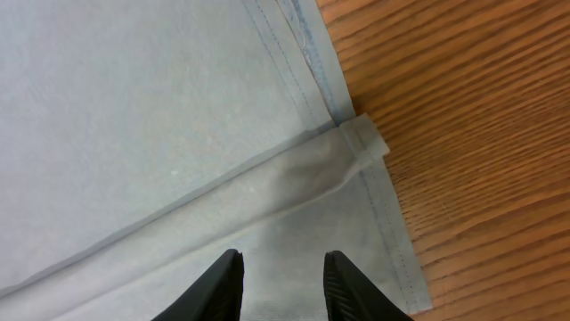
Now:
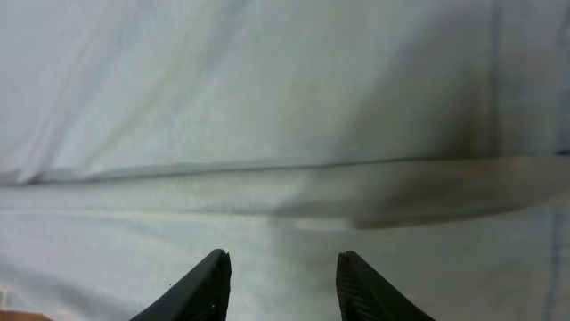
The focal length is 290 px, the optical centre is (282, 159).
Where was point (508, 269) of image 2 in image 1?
[305, 228]
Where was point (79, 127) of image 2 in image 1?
out of view
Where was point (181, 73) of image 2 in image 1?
[65, 174]
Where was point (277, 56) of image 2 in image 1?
[124, 146]
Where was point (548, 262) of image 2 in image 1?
[319, 216]
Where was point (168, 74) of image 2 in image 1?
[56, 178]
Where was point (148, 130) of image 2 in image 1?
[55, 221]
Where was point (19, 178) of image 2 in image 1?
out of view
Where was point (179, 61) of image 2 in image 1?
[60, 167]
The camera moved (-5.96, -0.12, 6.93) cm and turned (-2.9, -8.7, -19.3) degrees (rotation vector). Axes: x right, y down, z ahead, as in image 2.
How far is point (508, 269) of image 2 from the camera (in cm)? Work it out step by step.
Match in image 1: (305, 228)
Lens distortion: small
Without the rotation = (305, 228) rotated by (2.9, 8.7, 19.3) degrees = (327, 225)
Parallax in x = 327 - 508 = -181 px
Pixels from centre = 327 - 282 = 45 px
Depth = (focal length * move right - pixels from centre * move ahead) / parallax = (290 * (-5.96) - 45 * 6.93) / (-181) = (-1728.4 - 311.85) / (-181) = -2040.25 / (-181) = 11.3 cm
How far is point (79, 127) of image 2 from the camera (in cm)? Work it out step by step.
Match in image 1: out of view, so can't triangulate
Estimated depth: about 17.7 cm
